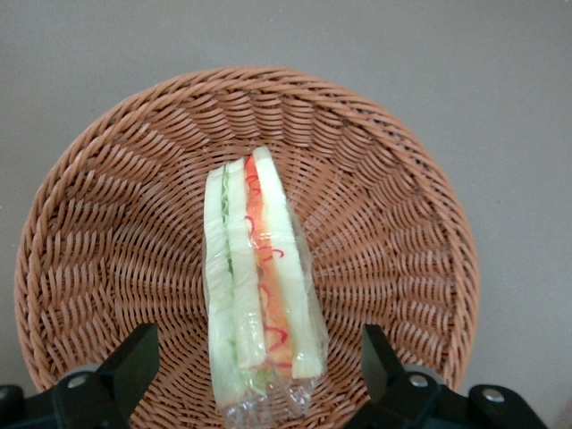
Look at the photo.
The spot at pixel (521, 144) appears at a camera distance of 27.3 cm.
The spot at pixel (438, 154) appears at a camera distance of 27.2 cm.
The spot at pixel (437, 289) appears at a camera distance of 23.4 cm.
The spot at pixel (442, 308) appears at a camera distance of 23.2 cm.
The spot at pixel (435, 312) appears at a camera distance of 23.6 cm.
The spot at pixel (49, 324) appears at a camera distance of 22.6 cm.
